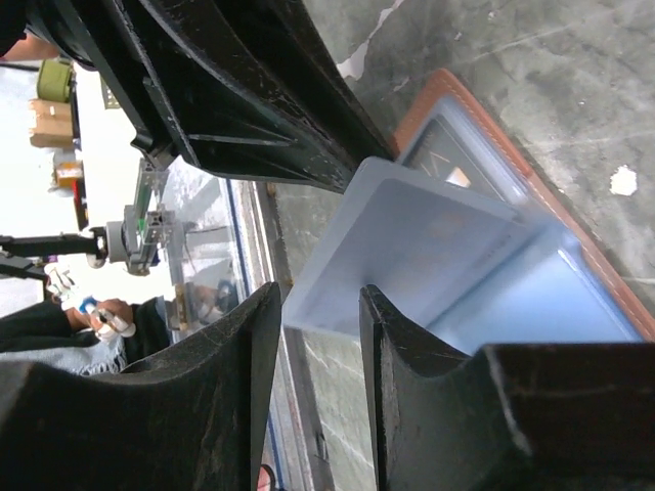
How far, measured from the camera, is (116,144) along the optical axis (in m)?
2.471

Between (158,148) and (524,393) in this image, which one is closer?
(524,393)

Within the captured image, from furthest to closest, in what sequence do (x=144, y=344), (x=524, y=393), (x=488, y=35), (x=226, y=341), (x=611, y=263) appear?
1. (x=144, y=344)
2. (x=488, y=35)
3. (x=611, y=263)
4. (x=226, y=341)
5. (x=524, y=393)

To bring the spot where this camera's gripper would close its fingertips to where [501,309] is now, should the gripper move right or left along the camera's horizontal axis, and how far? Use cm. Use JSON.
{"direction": "right", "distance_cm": 5.9}

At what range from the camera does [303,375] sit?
1.006 ft

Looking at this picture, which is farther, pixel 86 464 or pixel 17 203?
pixel 17 203

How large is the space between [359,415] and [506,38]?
0.667 feet

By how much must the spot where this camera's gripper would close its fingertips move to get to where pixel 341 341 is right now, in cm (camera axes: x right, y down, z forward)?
(0.7, 4.4, 9.9)

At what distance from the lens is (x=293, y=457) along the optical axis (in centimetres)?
32.4

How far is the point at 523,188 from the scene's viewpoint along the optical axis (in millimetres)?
137

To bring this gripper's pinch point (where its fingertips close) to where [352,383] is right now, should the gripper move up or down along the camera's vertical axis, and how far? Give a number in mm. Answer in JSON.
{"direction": "down", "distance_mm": 67}

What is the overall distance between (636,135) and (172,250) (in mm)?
718

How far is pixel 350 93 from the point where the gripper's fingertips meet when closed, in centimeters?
8.0

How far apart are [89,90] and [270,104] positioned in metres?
2.960

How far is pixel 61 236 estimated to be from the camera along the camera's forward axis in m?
0.989

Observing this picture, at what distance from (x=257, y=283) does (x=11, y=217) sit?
2881mm

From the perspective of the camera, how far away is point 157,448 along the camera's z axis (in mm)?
55

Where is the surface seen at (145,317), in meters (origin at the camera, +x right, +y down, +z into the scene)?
(-0.512, 0.203, 1.081)

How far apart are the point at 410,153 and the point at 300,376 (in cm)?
20.3

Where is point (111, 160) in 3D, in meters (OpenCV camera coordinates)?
(-1.382, -0.509, 2.461)

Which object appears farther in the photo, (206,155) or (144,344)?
(144,344)

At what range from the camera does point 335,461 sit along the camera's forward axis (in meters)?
0.266

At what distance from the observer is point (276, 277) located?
12.95 inches

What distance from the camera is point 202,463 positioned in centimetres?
6.7

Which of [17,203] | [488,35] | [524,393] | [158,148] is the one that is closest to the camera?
[524,393]

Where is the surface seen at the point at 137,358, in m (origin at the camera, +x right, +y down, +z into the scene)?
(-0.513, 0.301, 1.038)

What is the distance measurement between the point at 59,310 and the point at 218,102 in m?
1.209
